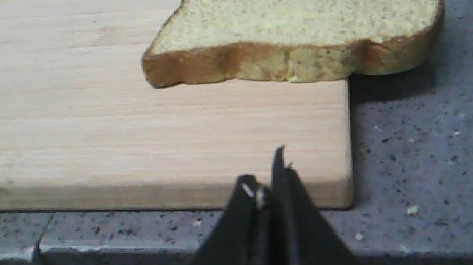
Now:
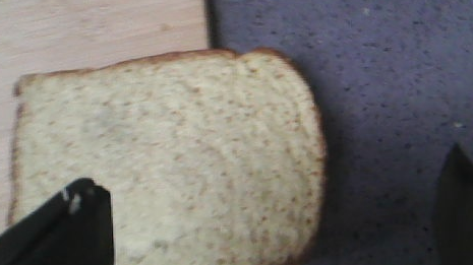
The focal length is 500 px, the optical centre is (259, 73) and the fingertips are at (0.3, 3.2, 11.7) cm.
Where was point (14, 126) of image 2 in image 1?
out of view
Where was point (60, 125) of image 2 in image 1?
out of view
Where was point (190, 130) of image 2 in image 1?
out of view
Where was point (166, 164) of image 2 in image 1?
out of view
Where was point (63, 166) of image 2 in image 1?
out of view
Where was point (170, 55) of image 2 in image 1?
out of view
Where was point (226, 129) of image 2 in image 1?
out of view
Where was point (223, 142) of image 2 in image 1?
out of view
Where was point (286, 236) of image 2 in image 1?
[402, 26]
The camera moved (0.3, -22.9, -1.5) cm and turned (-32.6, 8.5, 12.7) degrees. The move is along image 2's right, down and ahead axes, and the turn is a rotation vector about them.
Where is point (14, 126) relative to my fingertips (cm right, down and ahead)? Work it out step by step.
Match in image 1: out of view, so can't triangulate
Estimated depth ≈ 24.7 cm
Right of the camera = (x − centre x) × depth ÷ focal length = (14 − 259) × 24.7 ÷ 500 = -12.1 cm
Down from the camera = (y − centre y) × depth ÷ focal length = (126 − 73) × 24.7 ÷ 500 = 2.6 cm
From the fingertips = (right, down, depth) − fingertips = (-12.1, 2.6, 24.7) − (0.3, 3.2, 11.7) = (-12.4, -0.6, 13.0) cm
Would the fingertips close on that exact spot? no
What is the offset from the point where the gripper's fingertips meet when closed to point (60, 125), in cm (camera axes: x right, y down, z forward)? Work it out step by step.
Match in image 1: out of view, so can't triangulate
Estimated depth ≈ 24.4 cm
Right of the camera = (x − centre x) × depth ÷ focal length = (60 − 259) × 24.4 ÷ 500 = -9.7 cm
Down from the camera = (y − centre y) × depth ÷ focal length = (125 − 73) × 24.4 ÷ 500 = 2.5 cm
From the fingertips = (right, down, depth) − fingertips = (-9.7, 2.5, 24.4) − (0.3, 3.2, 11.7) = (-10.0, -0.7, 12.7) cm
Would the fingertips close on that exact spot? no
